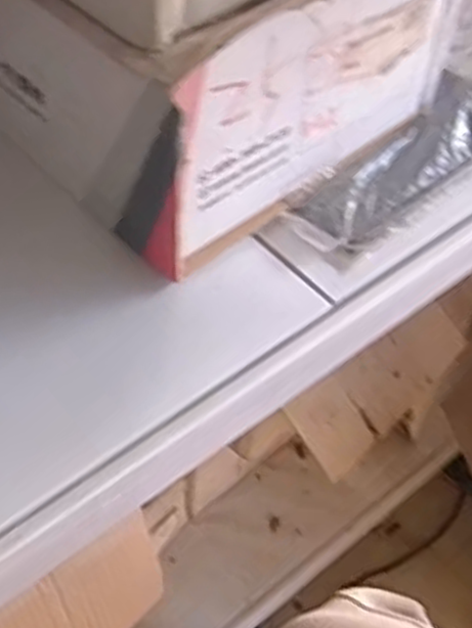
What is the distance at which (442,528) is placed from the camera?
99.0 centimetres

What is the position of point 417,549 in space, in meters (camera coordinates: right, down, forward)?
(0.210, 0.275, 0.987)

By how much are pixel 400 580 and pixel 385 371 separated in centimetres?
36.0

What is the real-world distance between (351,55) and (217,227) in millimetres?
115

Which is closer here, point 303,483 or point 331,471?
point 331,471

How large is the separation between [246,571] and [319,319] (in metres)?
0.476

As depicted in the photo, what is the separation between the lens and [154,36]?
32.7cm

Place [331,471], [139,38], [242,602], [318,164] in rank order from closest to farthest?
[139,38]
[318,164]
[331,471]
[242,602]

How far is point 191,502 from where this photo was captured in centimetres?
85.8

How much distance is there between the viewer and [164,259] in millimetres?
405

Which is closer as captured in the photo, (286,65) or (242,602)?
(286,65)

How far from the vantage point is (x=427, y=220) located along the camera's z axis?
464mm

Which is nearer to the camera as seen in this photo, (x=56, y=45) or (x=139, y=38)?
(x=139, y=38)

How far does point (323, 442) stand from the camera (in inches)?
27.22

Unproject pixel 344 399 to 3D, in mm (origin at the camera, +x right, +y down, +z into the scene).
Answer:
(92, 73, 707)

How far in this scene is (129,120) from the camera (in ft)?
1.165

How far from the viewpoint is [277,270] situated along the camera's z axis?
17.52 inches

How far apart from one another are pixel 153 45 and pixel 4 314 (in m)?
0.355

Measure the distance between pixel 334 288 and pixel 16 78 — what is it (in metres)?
0.210

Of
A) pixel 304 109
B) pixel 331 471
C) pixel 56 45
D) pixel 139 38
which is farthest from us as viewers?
pixel 331 471

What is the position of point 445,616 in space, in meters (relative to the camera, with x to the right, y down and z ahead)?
(0.234, 0.340, 0.960)

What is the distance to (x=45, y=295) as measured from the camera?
63.0 centimetres

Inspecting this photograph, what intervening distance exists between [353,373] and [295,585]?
252mm
